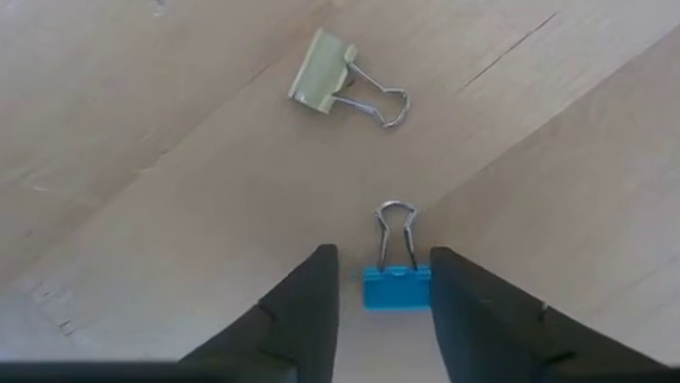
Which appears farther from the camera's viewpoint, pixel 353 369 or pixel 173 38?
pixel 353 369

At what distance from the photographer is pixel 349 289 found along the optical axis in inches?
3.84

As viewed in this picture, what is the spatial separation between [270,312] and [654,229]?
3.21 inches

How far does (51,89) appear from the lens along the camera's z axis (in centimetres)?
8.4

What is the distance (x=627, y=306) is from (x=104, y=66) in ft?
0.389

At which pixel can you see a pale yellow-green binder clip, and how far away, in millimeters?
(340, 75), 84 millimeters

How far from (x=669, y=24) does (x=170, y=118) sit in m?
0.095

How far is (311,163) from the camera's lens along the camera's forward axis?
0.090m

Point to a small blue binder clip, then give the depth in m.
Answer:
(395,282), 0.096 m

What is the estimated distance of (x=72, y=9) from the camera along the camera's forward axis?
0.080 m

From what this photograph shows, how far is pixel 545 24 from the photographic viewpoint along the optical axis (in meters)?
0.085

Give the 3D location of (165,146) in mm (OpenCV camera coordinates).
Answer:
(-34, -9, 88)

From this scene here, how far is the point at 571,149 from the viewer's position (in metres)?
0.091

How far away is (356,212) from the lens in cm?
9.3

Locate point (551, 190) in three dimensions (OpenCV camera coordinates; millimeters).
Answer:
(43, 0, 93)

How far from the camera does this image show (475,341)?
79mm

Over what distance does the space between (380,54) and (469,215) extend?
37 millimetres
